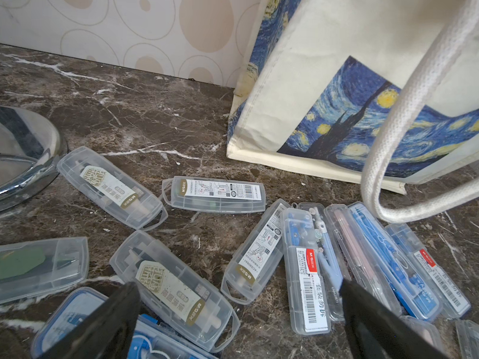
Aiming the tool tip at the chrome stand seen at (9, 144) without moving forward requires 0.26 m to the left and 0.02 m up.
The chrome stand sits 0.23 m from the camera.
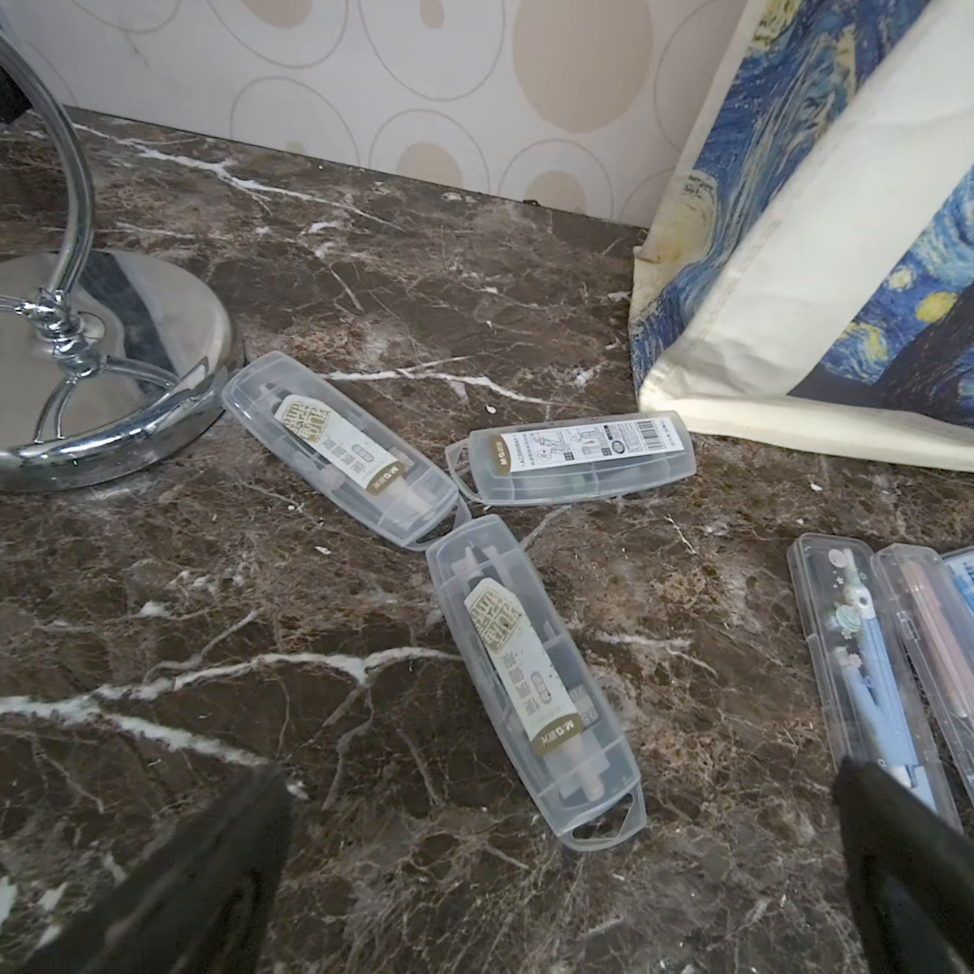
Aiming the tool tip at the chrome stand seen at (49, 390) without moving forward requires 0.24 m to the left and 0.01 m up.
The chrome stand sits 0.25 m from the camera.
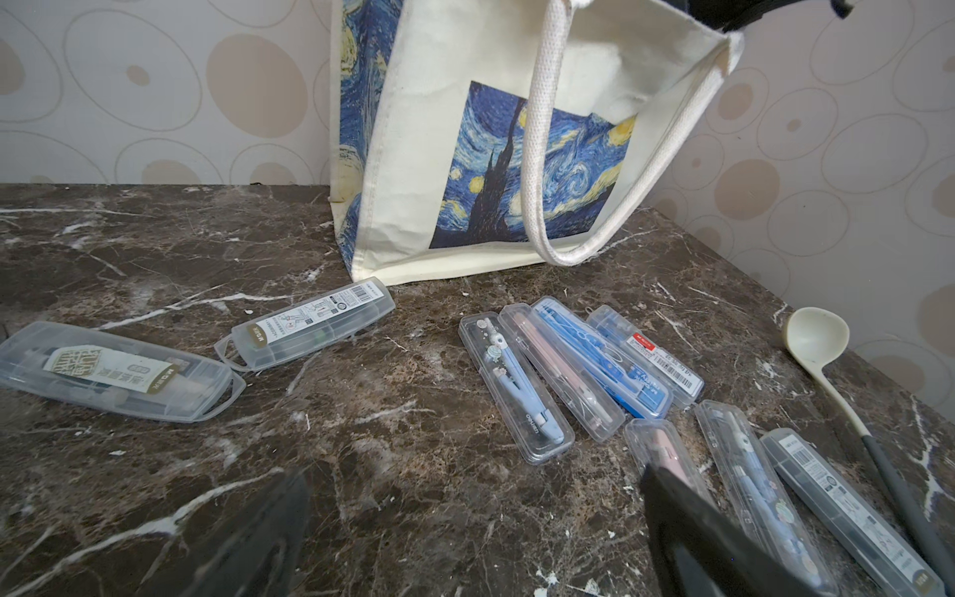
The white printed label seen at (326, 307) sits 0.29 m from the camera.
